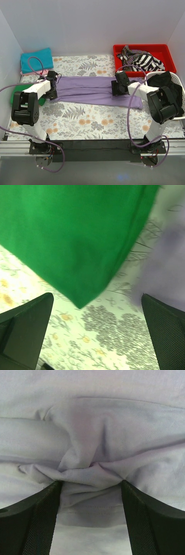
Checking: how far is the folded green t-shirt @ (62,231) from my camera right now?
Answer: 15.3 cm
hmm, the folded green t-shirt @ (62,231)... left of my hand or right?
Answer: left
